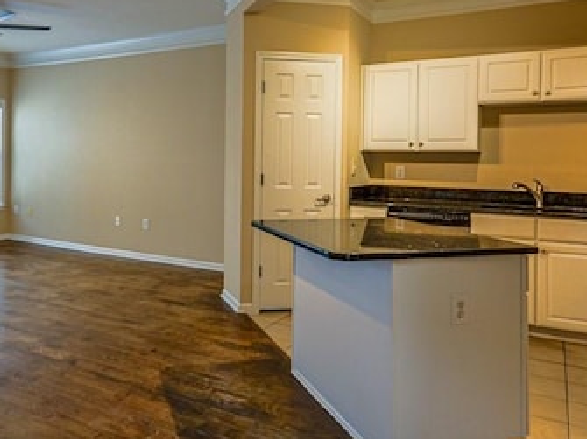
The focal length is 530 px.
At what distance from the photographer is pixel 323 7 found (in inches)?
173

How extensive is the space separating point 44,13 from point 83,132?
6.70 ft

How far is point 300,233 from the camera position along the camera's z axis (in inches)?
108

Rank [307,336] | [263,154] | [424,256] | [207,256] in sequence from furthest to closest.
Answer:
[207,256] → [263,154] → [307,336] → [424,256]

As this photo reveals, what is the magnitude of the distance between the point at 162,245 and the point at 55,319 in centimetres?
241

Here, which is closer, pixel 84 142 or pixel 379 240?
pixel 379 240

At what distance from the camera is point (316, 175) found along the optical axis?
4.55m

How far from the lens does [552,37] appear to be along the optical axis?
462 cm

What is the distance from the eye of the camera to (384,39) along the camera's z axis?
5.02 meters

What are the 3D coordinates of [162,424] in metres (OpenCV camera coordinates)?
(-0.65, 0.99, 2.61)

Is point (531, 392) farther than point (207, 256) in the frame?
No

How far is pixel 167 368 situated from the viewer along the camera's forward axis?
3.27 m

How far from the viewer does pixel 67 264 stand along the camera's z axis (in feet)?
19.6

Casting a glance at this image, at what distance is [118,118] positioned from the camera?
6.49 metres

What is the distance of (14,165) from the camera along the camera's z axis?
733 cm

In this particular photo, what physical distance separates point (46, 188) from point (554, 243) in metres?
6.08

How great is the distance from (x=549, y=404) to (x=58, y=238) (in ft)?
19.8

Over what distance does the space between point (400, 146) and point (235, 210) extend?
4.99 ft

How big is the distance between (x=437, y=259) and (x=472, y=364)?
0.48 m

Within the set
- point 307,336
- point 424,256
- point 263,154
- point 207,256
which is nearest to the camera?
point 424,256

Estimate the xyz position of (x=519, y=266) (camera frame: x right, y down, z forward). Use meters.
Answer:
(0.92, 0.18, 2.47)

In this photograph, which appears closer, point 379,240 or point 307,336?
point 379,240

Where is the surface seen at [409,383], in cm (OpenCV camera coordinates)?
(44, 66, 235)
